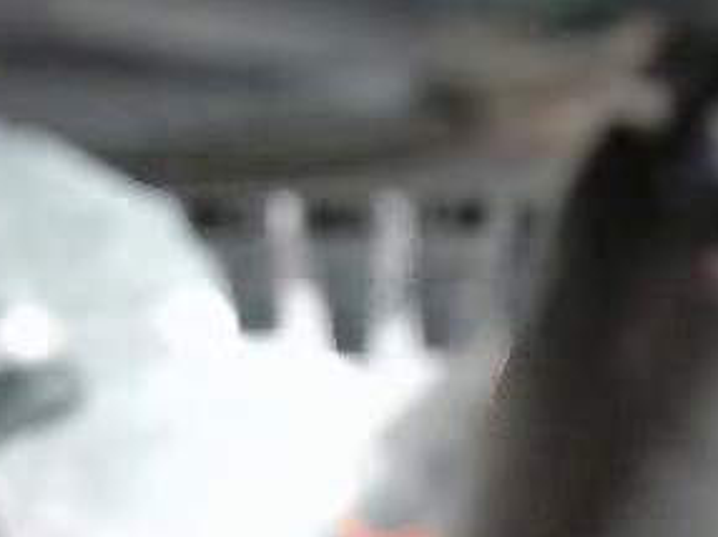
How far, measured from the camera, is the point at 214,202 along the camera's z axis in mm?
128

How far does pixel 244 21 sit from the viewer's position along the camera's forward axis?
47mm

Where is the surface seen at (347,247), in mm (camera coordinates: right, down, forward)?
(-2, -3, 142)

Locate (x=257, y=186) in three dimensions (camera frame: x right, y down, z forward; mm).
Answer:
(-9, -7, 76)

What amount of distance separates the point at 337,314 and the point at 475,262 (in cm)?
3.5

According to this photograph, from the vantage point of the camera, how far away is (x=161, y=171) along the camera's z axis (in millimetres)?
68

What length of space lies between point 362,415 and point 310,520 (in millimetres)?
131

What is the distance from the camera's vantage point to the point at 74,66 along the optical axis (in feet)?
0.172

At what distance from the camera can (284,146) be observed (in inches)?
2.55

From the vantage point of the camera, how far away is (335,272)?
0.489ft

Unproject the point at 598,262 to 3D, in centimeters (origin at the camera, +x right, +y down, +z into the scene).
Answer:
(1.7, 0.0, 5.3)

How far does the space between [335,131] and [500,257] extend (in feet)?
0.281

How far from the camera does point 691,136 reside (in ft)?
0.163

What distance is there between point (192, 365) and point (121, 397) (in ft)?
0.212

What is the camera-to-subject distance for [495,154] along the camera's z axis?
0.232 feet

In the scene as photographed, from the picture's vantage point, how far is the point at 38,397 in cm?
61.4
